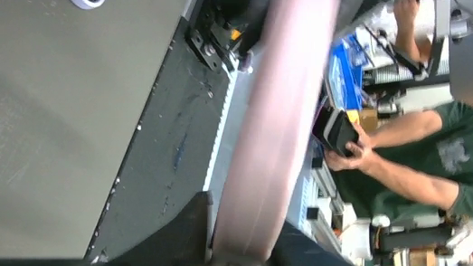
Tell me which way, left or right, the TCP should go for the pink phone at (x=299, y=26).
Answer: right
